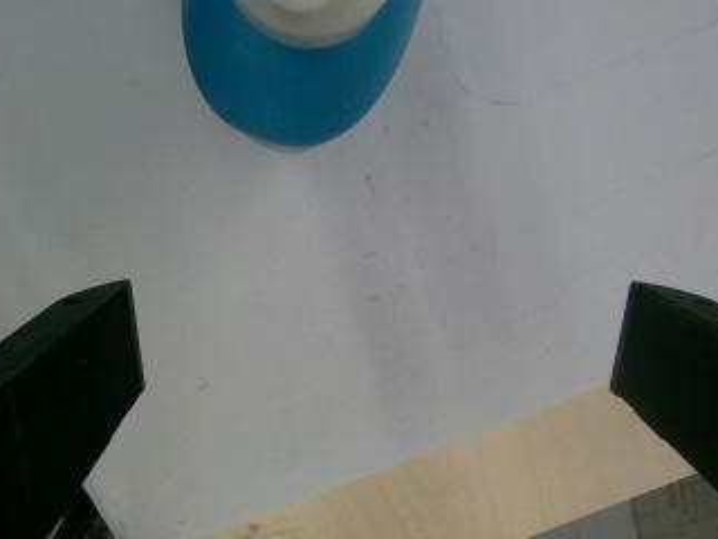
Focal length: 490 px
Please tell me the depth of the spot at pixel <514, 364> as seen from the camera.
~317 mm
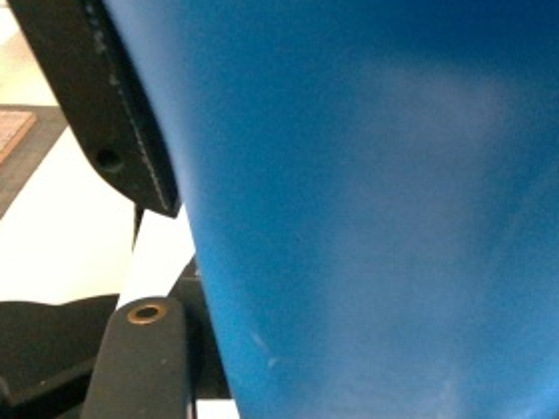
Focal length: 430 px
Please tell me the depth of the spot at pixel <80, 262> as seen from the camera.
~1075 mm
